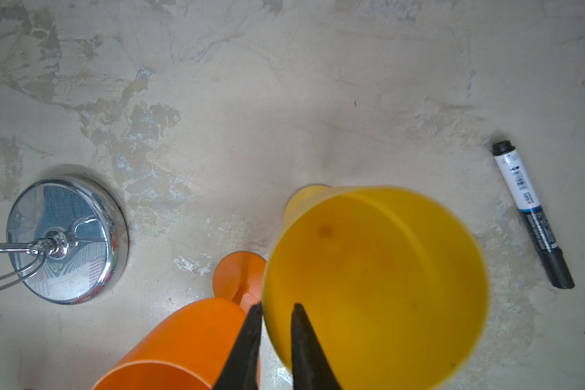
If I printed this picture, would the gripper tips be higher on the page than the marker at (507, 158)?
no
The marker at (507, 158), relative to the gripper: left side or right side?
right
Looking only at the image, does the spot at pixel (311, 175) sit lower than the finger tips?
no
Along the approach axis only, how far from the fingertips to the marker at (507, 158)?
about 5.6in
